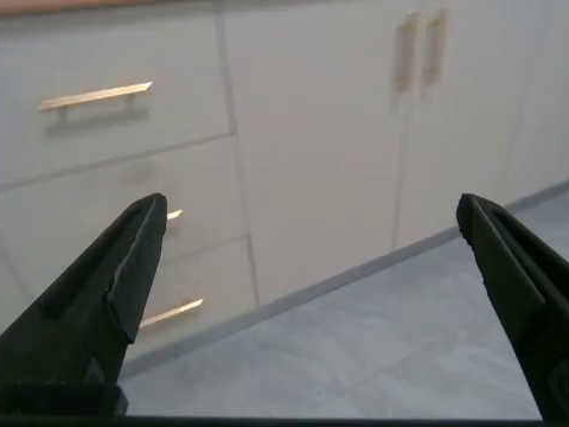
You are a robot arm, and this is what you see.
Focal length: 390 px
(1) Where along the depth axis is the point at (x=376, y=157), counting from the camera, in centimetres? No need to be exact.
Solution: around 90 cm
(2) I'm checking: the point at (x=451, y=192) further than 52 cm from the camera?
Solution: yep
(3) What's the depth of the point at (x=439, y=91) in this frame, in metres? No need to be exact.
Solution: around 0.90 m
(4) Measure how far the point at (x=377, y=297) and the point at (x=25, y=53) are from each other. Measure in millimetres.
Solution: around 955 mm
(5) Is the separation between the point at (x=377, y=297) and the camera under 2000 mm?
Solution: yep
